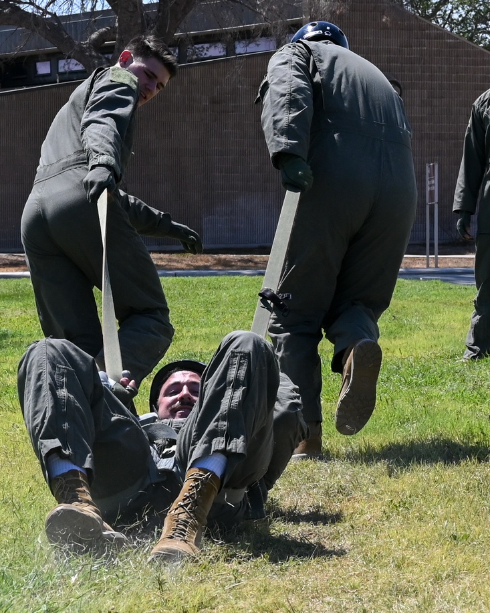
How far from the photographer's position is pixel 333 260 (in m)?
5.00

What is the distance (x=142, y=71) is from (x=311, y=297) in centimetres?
136

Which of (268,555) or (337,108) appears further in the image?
(337,108)

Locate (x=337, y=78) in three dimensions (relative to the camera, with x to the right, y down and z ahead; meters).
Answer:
(0.44, -1.09, 5.06)

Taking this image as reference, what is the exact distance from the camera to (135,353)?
4.91 m

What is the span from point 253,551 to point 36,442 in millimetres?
809

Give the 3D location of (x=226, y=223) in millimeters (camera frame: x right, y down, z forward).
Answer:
(-493, -2275, 28880)

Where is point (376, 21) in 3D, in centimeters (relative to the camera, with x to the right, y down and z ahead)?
(350, -760, 2822)

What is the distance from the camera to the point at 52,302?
5.13 metres

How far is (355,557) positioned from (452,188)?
86.8 ft

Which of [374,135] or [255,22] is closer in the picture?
[374,135]

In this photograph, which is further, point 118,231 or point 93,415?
point 118,231

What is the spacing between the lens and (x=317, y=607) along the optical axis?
284 centimetres

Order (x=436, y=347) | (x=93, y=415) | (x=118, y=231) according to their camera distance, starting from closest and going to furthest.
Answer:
(x=93, y=415)
(x=118, y=231)
(x=436, y=347)

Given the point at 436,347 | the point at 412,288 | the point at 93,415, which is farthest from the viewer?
the point at 412,288

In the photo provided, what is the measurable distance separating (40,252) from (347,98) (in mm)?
1650

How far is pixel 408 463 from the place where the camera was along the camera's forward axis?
15.2 feet

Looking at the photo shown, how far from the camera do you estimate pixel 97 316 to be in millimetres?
5180

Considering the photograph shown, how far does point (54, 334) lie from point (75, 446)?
214cm

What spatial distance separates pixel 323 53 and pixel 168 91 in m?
24.0

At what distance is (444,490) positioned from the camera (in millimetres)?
4110

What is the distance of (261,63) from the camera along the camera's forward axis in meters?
28.2

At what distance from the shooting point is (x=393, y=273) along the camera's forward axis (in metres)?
5.17
